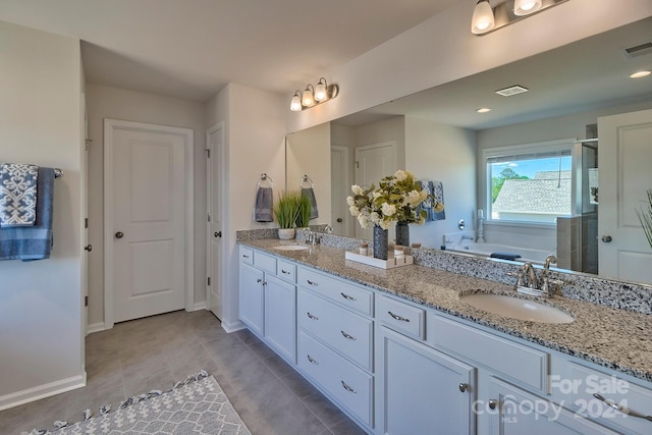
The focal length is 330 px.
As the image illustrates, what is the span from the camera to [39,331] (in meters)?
2.12

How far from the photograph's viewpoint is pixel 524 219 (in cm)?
167

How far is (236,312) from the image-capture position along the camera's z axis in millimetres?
3158

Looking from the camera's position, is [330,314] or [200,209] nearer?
[330,314]

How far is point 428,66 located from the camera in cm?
196

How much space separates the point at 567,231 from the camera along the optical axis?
1.48 metres

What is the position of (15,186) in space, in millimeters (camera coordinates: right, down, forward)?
(-1846, -182, 1938)

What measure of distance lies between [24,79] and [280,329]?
7.65 feet

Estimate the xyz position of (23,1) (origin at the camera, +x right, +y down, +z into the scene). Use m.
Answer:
(-1.66, -1.18, 1.78)

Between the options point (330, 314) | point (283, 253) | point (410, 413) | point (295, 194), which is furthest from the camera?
point (295, 194)

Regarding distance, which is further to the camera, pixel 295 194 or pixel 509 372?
pixel 295 194

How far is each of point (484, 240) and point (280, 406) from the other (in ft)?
5.11

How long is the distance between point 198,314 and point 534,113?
348 centimetres

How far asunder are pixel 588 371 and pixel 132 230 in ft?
12.0

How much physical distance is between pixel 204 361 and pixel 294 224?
1.41 metres

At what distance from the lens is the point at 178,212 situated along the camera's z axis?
11.8ft

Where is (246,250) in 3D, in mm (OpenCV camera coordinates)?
(-731, 298, 2977)

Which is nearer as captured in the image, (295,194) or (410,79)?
(410,79)

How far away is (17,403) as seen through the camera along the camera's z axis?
2.04 meters

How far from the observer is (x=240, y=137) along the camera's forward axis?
3.10 metres

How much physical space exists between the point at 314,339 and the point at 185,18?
212cm

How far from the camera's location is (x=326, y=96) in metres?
2.75

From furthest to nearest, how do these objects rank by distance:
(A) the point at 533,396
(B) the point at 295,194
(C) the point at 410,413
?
(B) the point at 295,194
(C) the point at 410,413
(A) the point at 533,396
